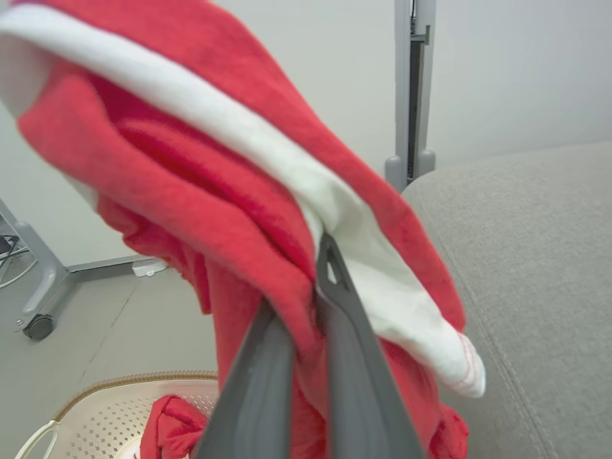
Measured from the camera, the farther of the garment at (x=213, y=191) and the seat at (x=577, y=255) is the seat.
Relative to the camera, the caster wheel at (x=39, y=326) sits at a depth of 76.7 cm.
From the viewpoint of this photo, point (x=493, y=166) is 41.3 cm away.
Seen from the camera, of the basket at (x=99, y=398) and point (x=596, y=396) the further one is the basket at (x=99, y=398).
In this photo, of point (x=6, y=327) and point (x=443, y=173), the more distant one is point (x=6, y=327).
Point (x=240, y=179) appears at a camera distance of 7.6 cm.
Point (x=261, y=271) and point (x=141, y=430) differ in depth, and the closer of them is point (x=261, y=271).
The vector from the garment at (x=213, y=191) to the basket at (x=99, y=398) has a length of 56.0 cm.
